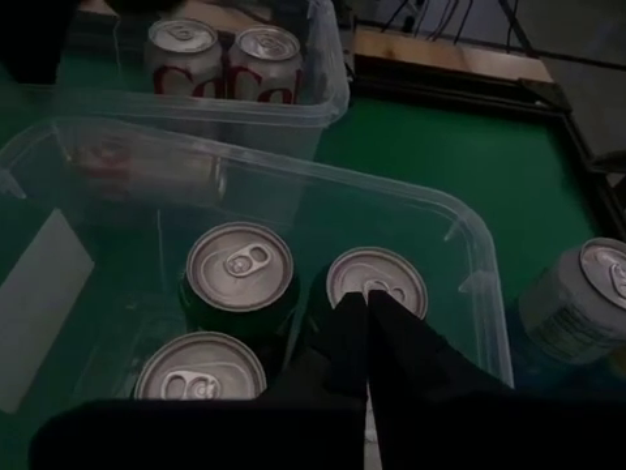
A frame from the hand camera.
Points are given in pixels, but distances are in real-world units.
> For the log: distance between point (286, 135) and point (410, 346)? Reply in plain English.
Best guess: 24.3 cm.
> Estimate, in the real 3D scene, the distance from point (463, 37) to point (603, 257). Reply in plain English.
It comes to 276.8 cm.
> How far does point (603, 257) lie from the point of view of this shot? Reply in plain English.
Roughly 26.3 cm from the viewpoint.
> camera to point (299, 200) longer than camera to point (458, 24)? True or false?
False.
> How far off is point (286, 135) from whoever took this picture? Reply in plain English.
The depth is 29.7 cm.
